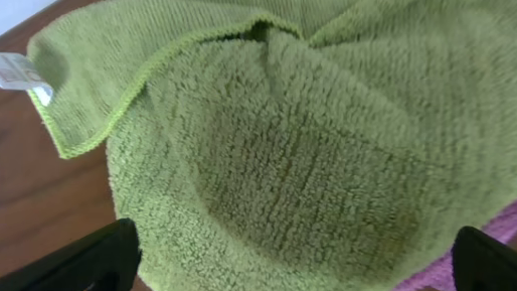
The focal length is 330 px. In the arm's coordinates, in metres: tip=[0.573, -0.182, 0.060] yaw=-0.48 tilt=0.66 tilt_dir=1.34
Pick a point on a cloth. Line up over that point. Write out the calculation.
Cloth: at (331, 119)
Spot straight below the gripper: (303, 241)
Error right in the picture ≈ 0.011 m
Error up in the picture ≈ 0.041 m
Picture right, in the arm's axes = (cos(yaw), sin(yaw)) = (cos(-0.48), sin(-0.48)) = (0.887, -0.462)
Picture up, in the arm's axes = (-sin(yaw), cos(yaw)) = (0.462, 0.887)
Move = error right · picture right + error up · picture up = 0.011 · (0.887, -0.462) + 0.041 · (0.462, 0.887) = (0.029, 0.031) m
Goal = tip + move = (0.573, -0.182) + (0.029, 0.031) = (0.602, -0.151) m
Length of the move = √(0.029² + 0.031²) = 0.042 m
Lined up before moving (within 0.02 m)? 0.042 ≥ 0.02, so no
